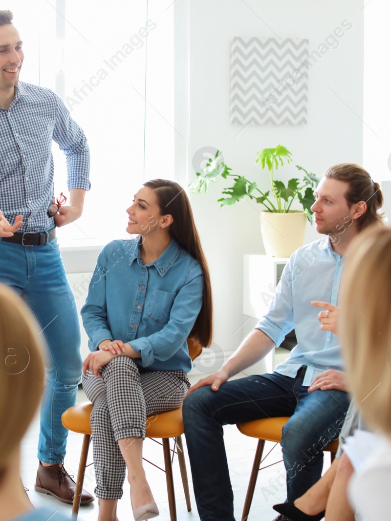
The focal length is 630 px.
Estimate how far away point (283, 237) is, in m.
4.070
